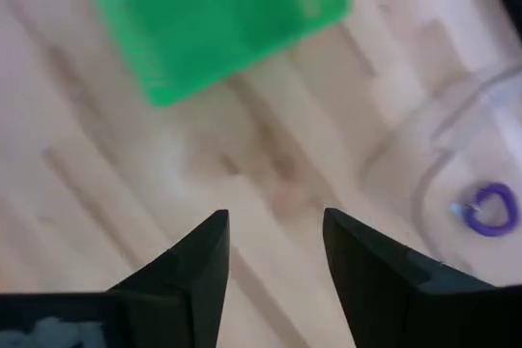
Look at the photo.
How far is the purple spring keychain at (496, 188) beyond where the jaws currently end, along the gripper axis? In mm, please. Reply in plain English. The forward offset of the purple spring keychain at (496, 188) from the gripper's fingertips along the gripper's axis is 165mm.
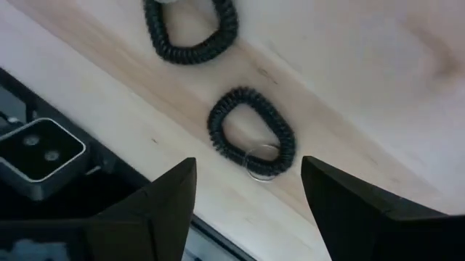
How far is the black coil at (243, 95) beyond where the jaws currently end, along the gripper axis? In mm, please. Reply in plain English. The forward offset of the black coil at (243, 95) from the gripper's fingertips along the gripper's axis is 30mm.
